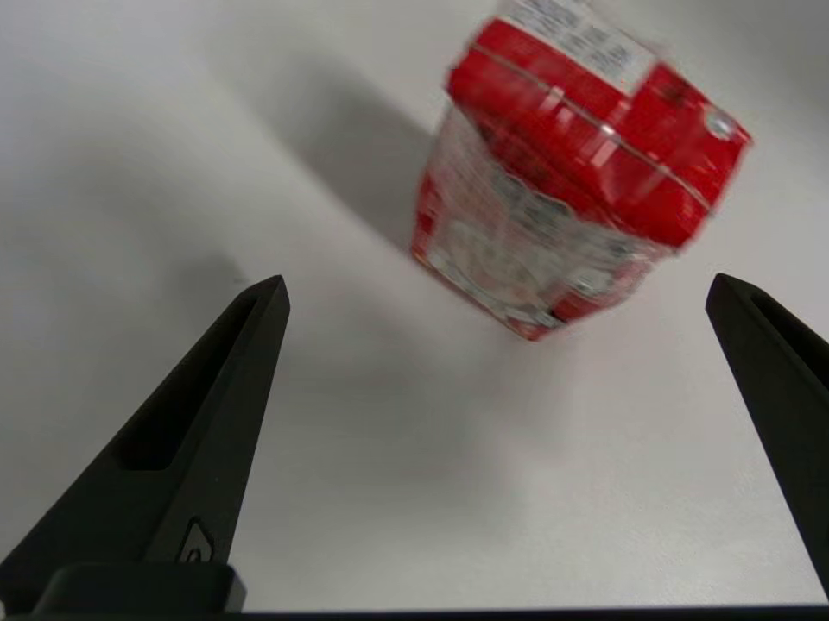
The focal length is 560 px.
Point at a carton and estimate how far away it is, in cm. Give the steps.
Position in the image: (572, 173)
Edge pixels: (445, 89), (669, 255)
Size in pixels = √((669 − 445)² + (255 − 89)²) = 279 px
Real size ≈ 4.6 cm
Depth = focal length × real size ÷ size in pixels = 560 × 4.6 ÷ 279 = 9.2 cm
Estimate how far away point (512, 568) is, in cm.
15.5
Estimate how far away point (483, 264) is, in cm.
13.8
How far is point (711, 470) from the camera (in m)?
0.165
